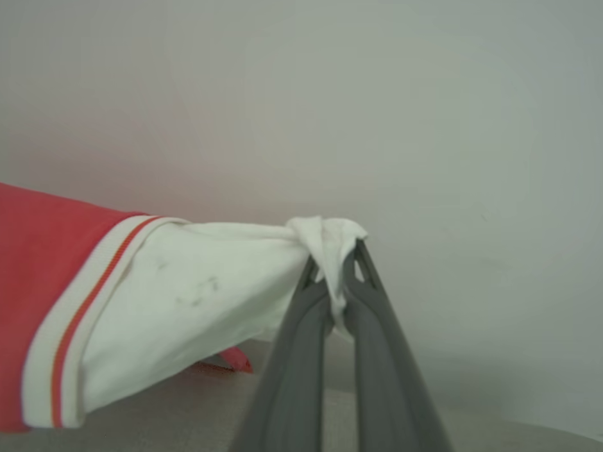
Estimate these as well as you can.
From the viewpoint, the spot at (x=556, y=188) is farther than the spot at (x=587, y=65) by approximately 0.050 meters.
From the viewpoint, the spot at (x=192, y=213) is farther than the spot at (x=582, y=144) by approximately 0.110 meters.
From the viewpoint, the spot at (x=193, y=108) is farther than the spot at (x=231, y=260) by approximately 0.137 meters.
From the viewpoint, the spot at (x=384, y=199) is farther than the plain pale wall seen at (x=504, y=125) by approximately 0.054 meters.
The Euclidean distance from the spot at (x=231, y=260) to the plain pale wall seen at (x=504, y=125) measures 0.225 meters.
